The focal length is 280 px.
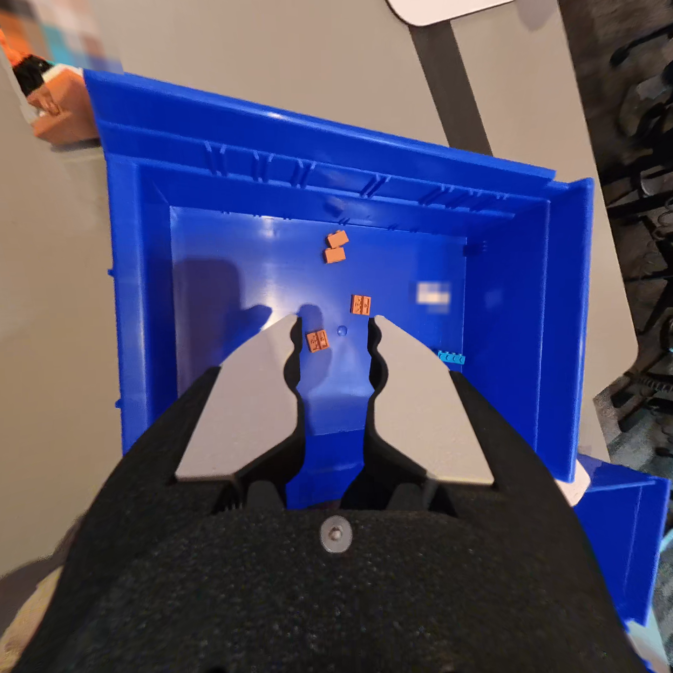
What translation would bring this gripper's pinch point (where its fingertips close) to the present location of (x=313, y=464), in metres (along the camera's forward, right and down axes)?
(0.059, -0.016, 0.101)

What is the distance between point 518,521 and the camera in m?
0.056

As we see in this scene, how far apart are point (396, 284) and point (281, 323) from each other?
16.6 centimetres

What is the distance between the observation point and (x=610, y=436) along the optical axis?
1637 millimetres

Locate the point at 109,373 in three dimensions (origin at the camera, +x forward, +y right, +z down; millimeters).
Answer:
(200, -160, 26)

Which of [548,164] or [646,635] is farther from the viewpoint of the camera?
[646,635]

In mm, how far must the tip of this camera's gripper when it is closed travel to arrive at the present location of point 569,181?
356

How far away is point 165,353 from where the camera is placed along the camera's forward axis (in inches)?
7.36

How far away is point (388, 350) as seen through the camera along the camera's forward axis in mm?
104

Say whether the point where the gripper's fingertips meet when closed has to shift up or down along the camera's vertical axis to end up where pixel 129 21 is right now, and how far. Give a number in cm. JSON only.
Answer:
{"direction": "up", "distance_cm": 20.2}

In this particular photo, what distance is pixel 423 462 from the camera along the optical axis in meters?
0.066

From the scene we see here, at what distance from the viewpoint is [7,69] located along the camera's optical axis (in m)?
0.170

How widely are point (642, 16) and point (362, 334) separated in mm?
2632

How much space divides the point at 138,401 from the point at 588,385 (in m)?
0.476

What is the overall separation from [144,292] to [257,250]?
8.8 cm

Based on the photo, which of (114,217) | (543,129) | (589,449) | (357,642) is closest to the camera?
(357,642)

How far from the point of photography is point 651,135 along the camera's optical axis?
5.043 feet

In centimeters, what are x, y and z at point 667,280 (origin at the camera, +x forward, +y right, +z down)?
(151.7, 177.9, -29.9)

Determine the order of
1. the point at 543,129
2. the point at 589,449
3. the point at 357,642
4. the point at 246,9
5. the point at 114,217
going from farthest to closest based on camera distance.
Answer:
1. the point at 589,449
2. the point at 543,129
3. the point at 246,9
4. the point at 114,217
5. the point at 357,642

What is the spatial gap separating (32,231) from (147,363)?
12.1 centimetres

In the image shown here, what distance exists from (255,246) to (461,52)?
0.891 feet

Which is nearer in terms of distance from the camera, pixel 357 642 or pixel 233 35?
pixel 357 642

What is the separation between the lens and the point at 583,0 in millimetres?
1364

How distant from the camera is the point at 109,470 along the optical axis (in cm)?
20.4

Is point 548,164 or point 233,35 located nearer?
point 233,35

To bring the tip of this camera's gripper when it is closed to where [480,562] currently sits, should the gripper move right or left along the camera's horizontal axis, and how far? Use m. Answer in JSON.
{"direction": "right", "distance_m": 0.024}

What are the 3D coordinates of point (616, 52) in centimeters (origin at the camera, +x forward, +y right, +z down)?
(141.4, 140.4, -142.5)
